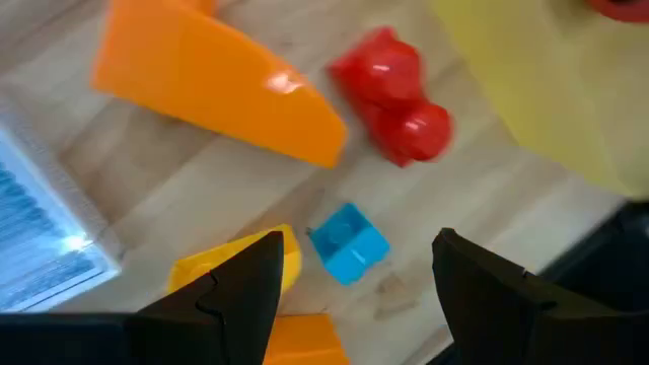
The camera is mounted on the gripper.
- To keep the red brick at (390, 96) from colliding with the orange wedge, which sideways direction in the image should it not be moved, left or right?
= left
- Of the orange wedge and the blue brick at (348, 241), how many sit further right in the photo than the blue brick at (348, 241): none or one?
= none
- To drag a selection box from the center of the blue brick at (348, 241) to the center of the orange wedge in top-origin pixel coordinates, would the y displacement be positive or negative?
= negative
